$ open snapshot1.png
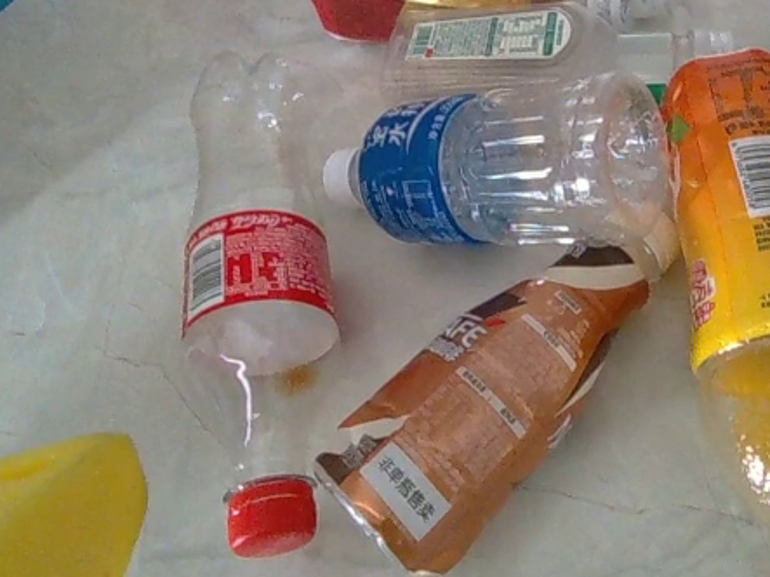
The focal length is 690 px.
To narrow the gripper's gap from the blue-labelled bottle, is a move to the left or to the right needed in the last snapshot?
Right
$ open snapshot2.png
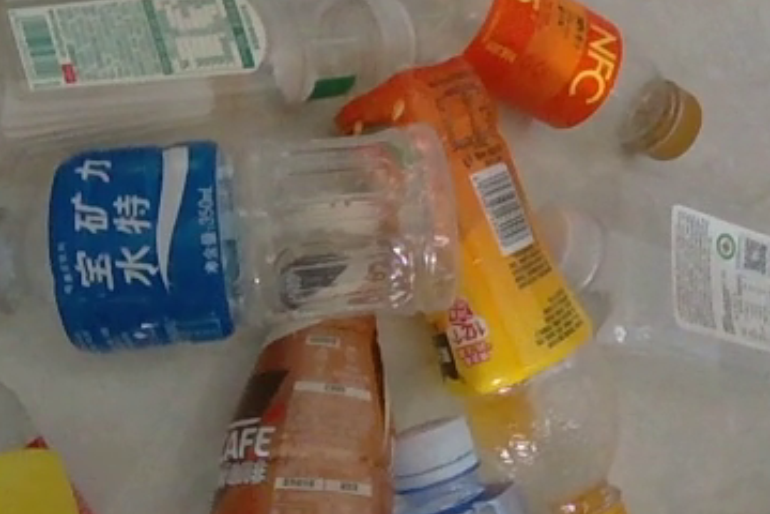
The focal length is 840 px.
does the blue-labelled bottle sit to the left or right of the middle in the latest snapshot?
Left
